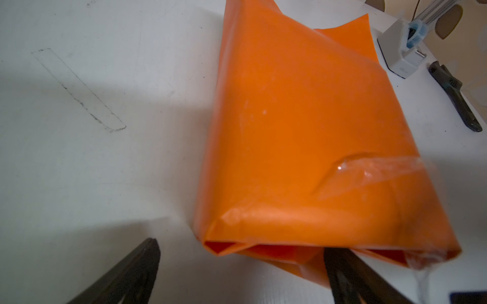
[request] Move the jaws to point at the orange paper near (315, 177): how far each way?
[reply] 36 mm right; 39 mm up
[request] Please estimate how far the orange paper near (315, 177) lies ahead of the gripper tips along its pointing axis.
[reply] 7 mm
